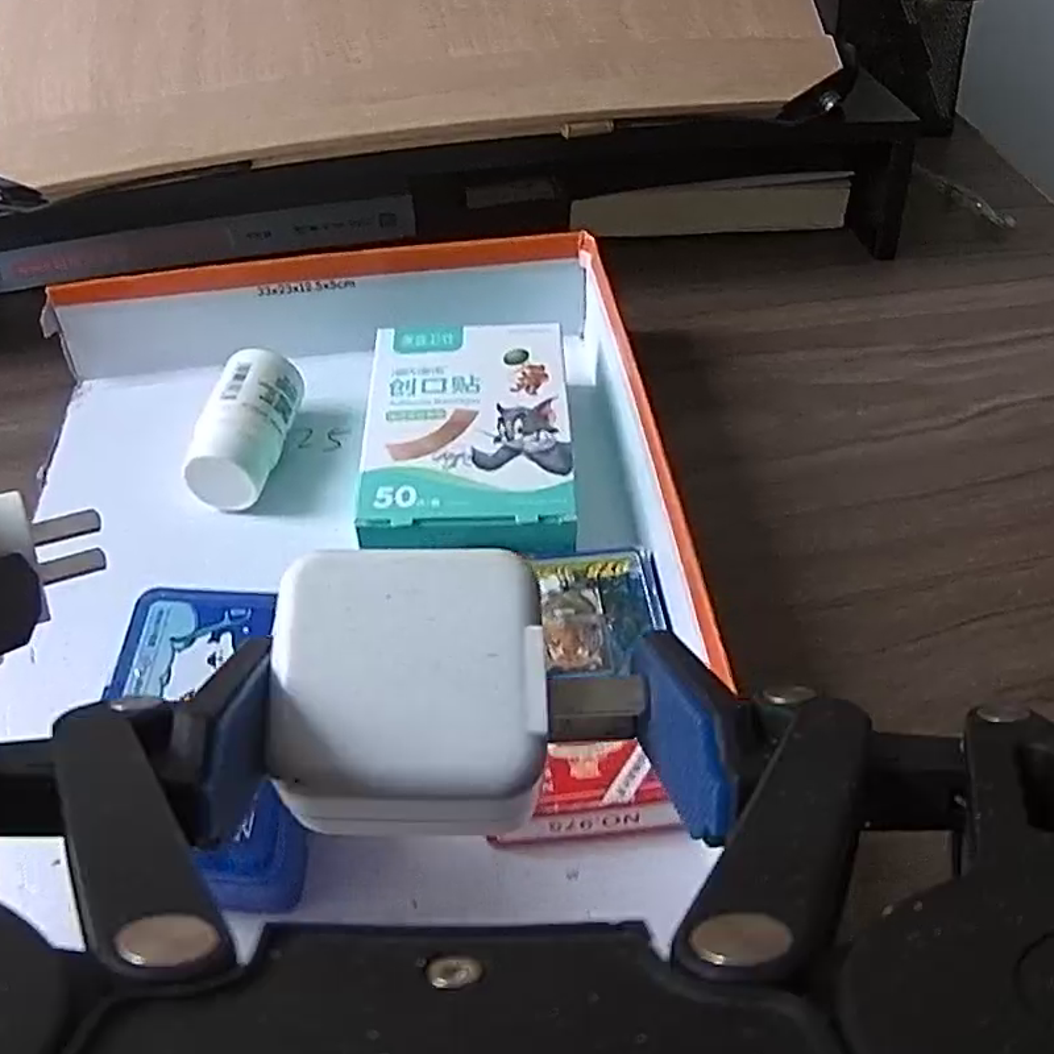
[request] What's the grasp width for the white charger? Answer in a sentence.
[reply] From the image, the width of the white charger is estimated at 3.6 cm.
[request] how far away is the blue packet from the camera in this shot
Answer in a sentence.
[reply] The depth of the blue packet is 26.3 cm.
